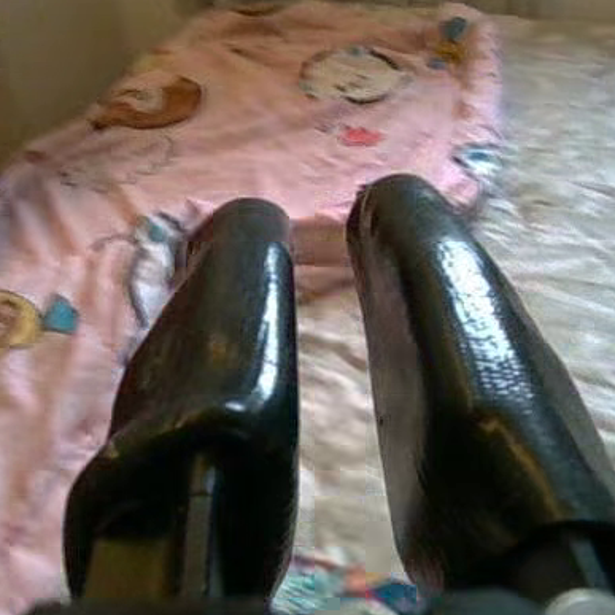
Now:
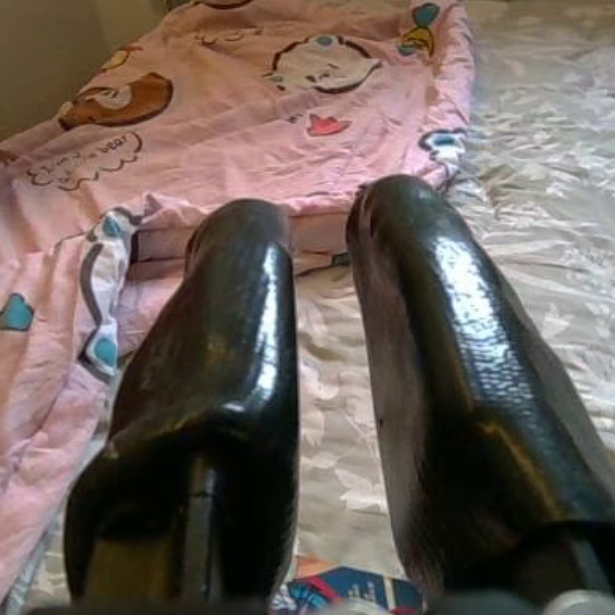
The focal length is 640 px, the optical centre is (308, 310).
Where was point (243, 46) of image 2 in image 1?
[273, 54]
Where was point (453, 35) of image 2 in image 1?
[481, 50]
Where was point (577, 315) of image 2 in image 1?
[612, 334]
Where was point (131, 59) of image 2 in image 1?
[161, 63]
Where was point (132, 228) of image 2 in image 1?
[178, 233]
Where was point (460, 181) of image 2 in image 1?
[492, 197]
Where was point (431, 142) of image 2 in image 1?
[463, 156]
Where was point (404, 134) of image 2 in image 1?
[436, 147]
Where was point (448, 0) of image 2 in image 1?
[475, 15]
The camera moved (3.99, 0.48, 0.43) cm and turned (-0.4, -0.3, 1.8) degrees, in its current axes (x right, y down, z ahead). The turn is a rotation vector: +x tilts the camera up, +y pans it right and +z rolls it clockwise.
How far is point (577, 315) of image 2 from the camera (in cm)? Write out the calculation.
In image 1: (612, 334)
Lens distortion: small
Without the rotation = (612, 334) rotated by (0.4, 0.3, -1.8) degrees = (617, 320)
Parallax in x = 617 - 577 = 40 px
Pixels from centre = 617 - 308 = 309 px
Depth = (focal length × move right - pixels from centre × move ahead) / parallax = (640 × 3.99 - 309 × 0.43) / 40 = (2553.6 - 132.87) / 40 = 2420.73 / 40 = 60.5 cm
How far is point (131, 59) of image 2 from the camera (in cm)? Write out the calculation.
In image 1: (161, 63)
Lens distortion: small
Without the rotation = (161, 63) rotated by (0.4, 0.3, -1.8) degrees = (156, 63)
Parallax in x = 156 - 131 = 25 px
Pixels from centre = 156 - 308 = -152 px
Depth = (focal length × move right - pixels from centre × move ahead) / parallax = (640 × 3.99 - (-152) × 0.43) / 25 = (2553.6 - (-65.36)) / 25 = 2618.96 / 25 = 104.8 cm
